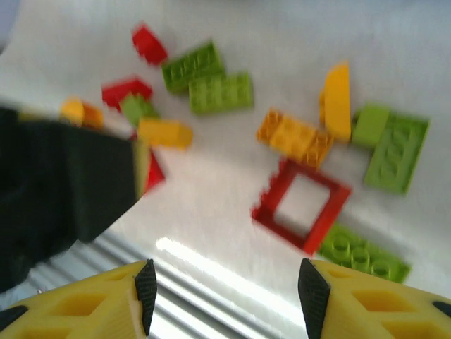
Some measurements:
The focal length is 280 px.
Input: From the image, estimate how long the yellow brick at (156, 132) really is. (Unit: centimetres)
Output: 5.7 centimetres
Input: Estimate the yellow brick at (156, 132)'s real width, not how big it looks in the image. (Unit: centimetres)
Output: 2.6 centimetres
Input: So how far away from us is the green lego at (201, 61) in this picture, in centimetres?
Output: 28.8 centimetres
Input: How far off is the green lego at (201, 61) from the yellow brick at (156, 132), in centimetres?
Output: 8.7 centimetres
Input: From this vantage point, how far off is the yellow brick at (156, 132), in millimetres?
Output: 279 millimetres
